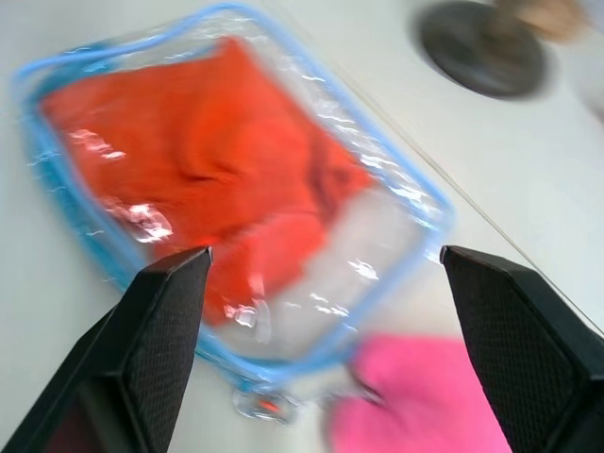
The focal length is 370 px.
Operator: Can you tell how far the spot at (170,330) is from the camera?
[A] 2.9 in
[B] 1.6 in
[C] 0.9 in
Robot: A
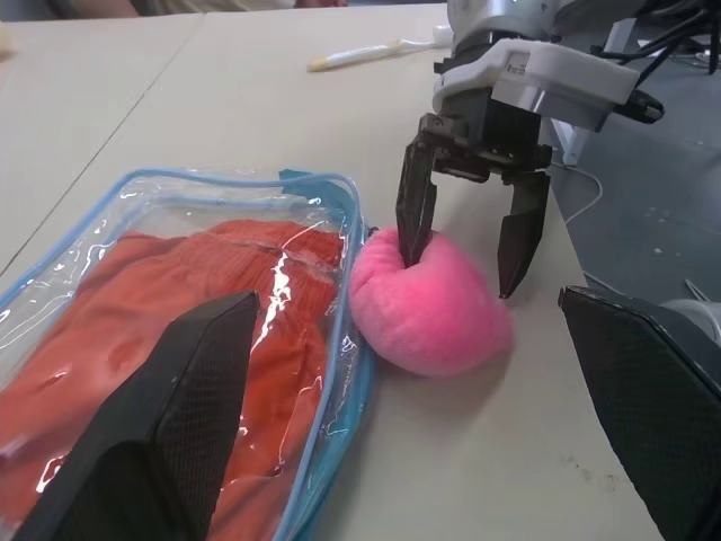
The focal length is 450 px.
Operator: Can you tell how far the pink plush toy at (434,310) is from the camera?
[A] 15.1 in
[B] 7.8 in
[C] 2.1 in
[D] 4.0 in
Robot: B
